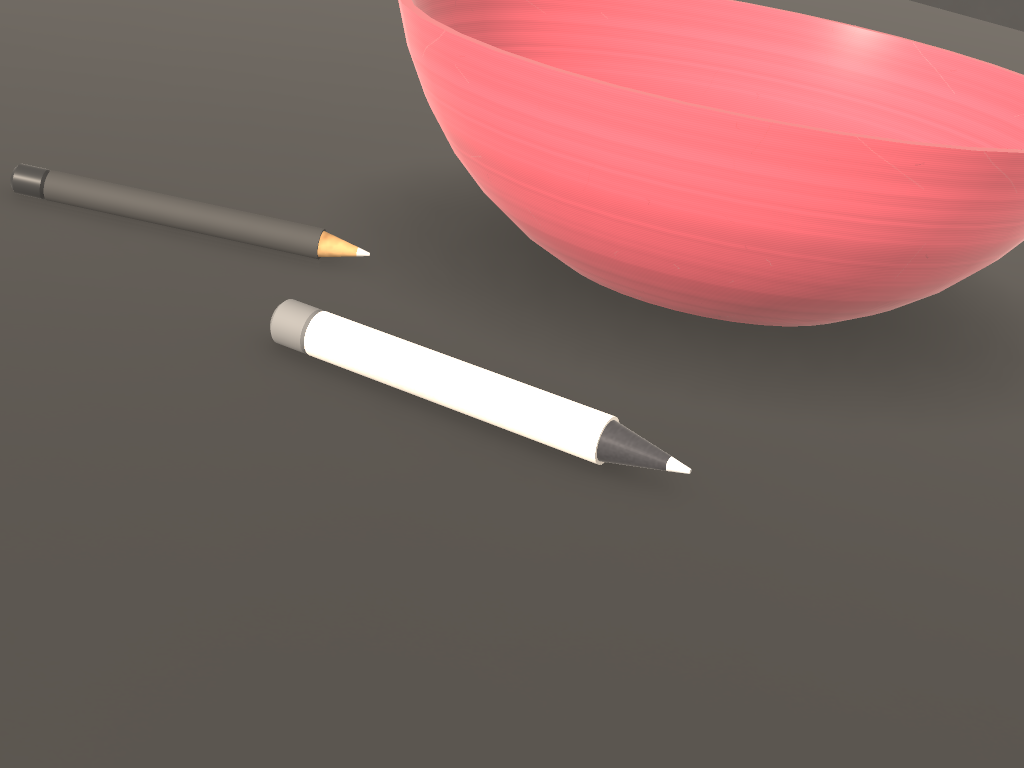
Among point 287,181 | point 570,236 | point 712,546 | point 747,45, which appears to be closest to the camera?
point 712,546

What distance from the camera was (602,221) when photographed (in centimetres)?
38.8

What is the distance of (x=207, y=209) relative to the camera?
0.411 metres

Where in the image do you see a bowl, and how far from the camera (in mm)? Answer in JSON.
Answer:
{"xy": [724, 174], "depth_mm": 363}

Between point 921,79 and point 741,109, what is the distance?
0.174ft

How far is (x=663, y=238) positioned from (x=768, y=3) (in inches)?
25.94

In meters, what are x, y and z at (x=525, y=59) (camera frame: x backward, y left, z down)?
(-0.372, -0.003, -0.070)

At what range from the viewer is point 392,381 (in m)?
0.339

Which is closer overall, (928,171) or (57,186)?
(928,171)

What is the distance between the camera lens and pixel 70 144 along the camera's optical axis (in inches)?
18.44

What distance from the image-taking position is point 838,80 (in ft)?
1.687

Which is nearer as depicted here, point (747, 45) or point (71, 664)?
point (71, 664)

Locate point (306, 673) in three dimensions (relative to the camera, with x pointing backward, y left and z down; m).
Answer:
(-0.238, 0.028, 0.040)

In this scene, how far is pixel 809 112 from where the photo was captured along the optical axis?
515mm

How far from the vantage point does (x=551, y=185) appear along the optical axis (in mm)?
389

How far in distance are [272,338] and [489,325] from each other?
0.057 meters

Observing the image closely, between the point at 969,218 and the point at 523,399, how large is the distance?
0.118 m

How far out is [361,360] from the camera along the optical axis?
1.118ft
